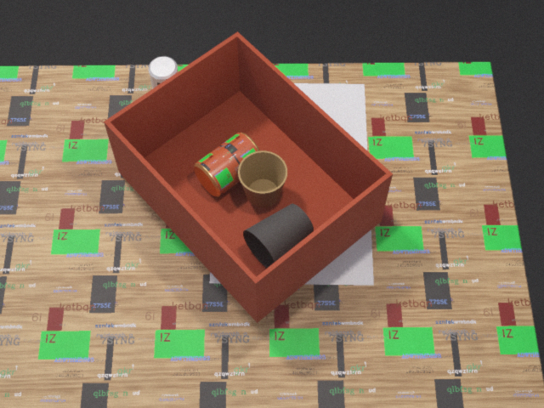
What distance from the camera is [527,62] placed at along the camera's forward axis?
281.7 centimetres

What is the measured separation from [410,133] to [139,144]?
518 millimetres

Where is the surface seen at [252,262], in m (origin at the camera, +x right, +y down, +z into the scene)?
(-0.034, 0.104, 1.548)

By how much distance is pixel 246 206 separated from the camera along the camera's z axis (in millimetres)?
1603

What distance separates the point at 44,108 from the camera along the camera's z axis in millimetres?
1711

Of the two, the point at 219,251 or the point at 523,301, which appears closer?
the point at 219,251

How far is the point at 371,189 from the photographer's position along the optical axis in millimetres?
1427

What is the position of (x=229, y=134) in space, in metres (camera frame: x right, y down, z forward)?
(-0.083, -0.134, 1.678)

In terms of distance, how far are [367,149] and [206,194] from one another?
0.320 metres

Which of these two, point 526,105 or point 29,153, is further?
point 526,105

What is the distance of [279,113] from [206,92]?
14.4 cm

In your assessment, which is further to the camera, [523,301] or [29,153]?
[29,153]

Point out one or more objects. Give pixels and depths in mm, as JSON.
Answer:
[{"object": "can", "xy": [224, 164], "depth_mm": 1562}]

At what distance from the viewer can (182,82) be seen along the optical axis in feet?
5.125

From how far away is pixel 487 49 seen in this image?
2.842 m

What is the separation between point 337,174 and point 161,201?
32.8 cm

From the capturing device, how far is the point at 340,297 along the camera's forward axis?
1.520 m

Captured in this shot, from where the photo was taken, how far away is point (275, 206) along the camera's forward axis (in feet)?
5.255
